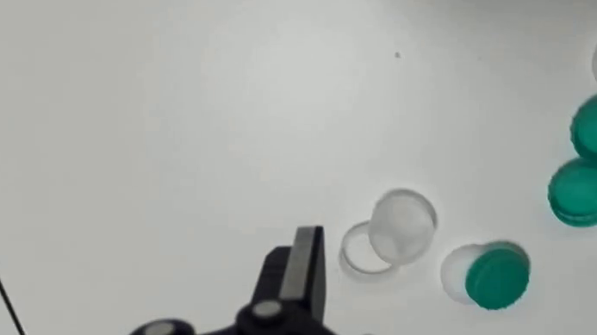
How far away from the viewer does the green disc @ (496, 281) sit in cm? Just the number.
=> 36.7
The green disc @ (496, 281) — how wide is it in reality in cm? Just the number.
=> 4.1
